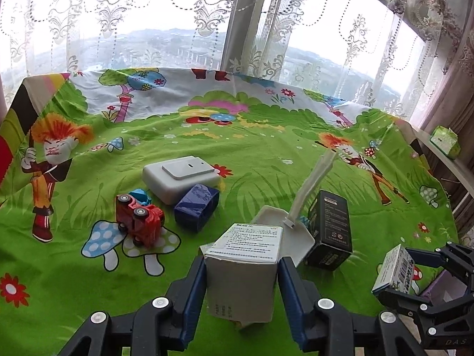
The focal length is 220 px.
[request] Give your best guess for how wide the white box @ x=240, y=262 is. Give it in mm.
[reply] around 36 mm
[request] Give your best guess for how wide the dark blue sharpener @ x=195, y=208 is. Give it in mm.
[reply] around 34 mm
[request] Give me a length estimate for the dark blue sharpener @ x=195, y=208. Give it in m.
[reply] around 0.05 m
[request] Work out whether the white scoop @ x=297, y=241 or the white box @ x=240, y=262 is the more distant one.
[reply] the white scoop
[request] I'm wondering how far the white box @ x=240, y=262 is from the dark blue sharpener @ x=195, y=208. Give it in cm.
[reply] around 12 cm
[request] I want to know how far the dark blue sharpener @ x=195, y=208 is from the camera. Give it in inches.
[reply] around 8 in
